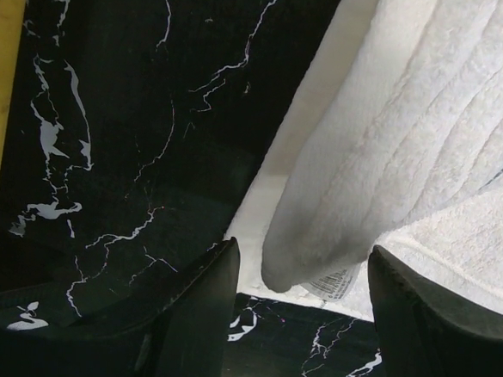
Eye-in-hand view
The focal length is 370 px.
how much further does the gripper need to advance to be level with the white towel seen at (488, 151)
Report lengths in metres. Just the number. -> 0.027
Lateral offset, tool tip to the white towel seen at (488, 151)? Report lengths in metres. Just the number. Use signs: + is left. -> -0.074
